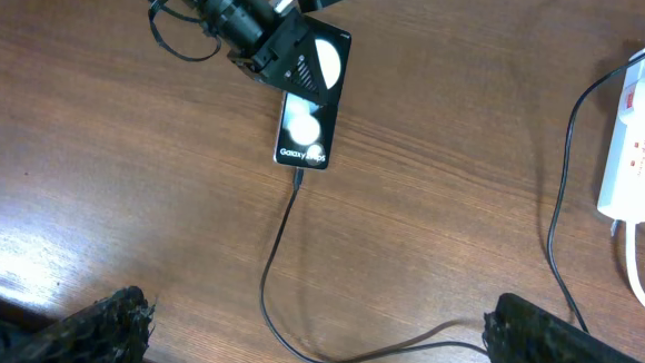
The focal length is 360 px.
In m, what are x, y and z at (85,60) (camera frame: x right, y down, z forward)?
(-0.328, -0.167, 0.491)

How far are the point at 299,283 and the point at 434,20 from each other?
378 millimetres

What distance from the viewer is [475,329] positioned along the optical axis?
40.5 centimetres

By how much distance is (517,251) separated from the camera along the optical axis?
1.366 ft

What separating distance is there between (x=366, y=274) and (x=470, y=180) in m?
0.168

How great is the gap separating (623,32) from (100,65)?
691 mm

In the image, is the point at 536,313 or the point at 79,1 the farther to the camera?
the point at 79,1

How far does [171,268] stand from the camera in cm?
43.6

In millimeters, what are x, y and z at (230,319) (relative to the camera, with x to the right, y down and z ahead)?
(-107, 160, 423)

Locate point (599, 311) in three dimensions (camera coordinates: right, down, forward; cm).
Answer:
(30.9, 14.4, 40.0)

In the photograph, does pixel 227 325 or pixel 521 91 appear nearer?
pixel 227 325

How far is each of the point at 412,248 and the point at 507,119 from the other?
200 mm

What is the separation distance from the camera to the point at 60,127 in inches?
18.74

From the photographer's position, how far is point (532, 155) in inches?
17.11

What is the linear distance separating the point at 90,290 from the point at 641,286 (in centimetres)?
63.0

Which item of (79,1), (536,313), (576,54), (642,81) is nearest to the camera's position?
(536,313)

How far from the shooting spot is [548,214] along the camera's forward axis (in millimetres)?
421

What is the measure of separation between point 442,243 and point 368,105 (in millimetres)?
190

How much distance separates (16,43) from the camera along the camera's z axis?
50.2 centimetres

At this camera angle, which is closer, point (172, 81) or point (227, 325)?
point (227, 325)

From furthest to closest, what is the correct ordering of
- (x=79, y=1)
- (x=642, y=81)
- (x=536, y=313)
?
(x=79, y=1)
(x=642, y=81)
(x=536, y=313)

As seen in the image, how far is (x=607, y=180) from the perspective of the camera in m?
0.414

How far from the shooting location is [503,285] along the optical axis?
411mm
